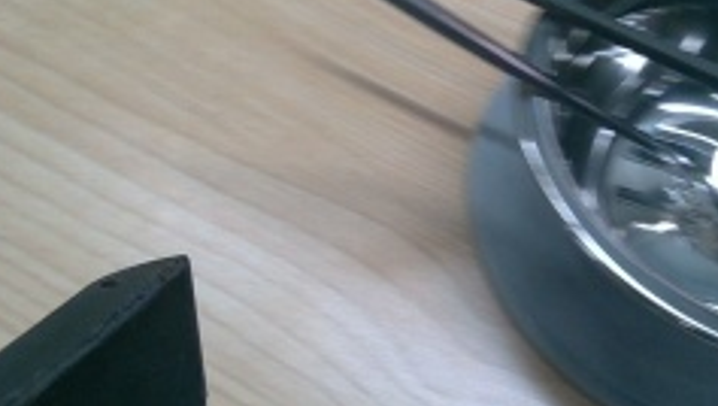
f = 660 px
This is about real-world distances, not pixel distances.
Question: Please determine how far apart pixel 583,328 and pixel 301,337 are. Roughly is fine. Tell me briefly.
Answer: About 8 centimetres, straight-line.

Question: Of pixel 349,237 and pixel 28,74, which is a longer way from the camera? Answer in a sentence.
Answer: Pixel 28,74 is the more distant one.

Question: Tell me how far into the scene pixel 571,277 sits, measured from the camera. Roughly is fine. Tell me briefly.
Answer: Maybe 18 centimetres.

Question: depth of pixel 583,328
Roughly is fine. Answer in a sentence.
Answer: Pixel 583,328 sits about 18 centimetres away.

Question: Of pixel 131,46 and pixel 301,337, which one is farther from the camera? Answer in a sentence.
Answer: Pixel 131,46 is deeper.

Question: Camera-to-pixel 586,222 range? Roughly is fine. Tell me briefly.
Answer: 14 centimetres or so.

